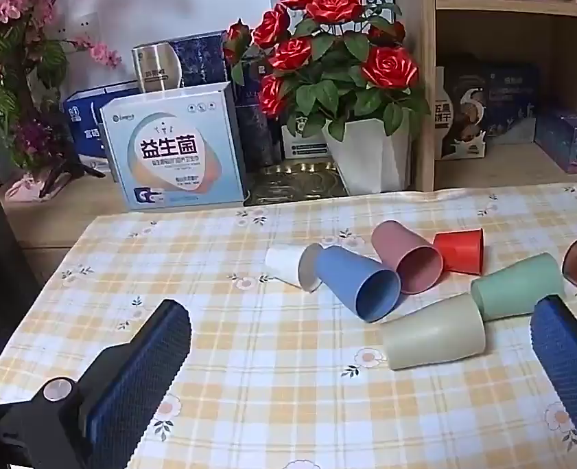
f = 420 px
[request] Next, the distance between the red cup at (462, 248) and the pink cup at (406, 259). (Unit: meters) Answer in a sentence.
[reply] The pink cup at (406, 259) lies at a distance from the red cup at (462, 248) of about 0.078 m.
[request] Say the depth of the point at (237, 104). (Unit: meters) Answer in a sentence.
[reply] Seen from the camera, the point at (237, 104) lies at a depth of 0.895 m.
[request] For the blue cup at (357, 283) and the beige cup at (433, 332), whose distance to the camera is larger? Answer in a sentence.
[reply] As for the blue cup at (357, 283) and the beige cup at (433, 332), the farther away is the blue cup.
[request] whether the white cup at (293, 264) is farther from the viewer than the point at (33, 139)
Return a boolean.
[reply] False
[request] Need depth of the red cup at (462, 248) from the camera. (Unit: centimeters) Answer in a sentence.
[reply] The z-distance from the camera to the red cup at (462, 248) is 53.3 cm.
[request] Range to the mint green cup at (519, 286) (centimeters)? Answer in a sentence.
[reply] The estimated depth of the mint green cup at (519, 286) from the camera is 44.6 cm.
